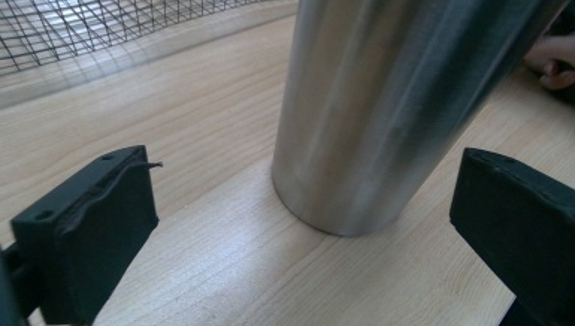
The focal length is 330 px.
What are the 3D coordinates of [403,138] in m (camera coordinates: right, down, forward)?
(0.047, -0.010, 0.130)

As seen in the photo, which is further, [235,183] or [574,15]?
[574,15]

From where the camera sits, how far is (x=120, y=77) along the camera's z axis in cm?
24.4

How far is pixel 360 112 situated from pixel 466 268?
0.404 feet

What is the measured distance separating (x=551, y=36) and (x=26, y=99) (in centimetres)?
45.9

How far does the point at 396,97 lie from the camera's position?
0.386ft

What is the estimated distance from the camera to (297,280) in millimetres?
166

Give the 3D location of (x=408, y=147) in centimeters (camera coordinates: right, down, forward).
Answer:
(5.0, -0.6, 13.4)

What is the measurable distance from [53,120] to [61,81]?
0.040 meters

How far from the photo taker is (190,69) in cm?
25.9

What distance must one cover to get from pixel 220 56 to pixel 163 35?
2.25 inches

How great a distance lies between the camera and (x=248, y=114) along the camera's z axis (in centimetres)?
23.7

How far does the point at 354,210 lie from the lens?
16.8 centimetres

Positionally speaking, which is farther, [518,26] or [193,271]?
[193,271]

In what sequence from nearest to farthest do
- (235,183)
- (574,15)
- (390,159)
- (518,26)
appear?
1. (518,26)
2. (390,159)
3. (235,183)
4. (574,15)

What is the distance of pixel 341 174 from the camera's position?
152mm

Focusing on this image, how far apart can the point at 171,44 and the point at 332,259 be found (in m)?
0.223

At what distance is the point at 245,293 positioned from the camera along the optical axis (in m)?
0.159

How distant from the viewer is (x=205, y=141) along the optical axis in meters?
0.215

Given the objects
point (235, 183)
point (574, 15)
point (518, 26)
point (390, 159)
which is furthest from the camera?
point (574, 15)

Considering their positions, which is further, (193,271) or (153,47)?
(153,47)

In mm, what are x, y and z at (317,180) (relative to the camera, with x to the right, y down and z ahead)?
(15, 9, 162)

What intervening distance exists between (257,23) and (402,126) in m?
0.236
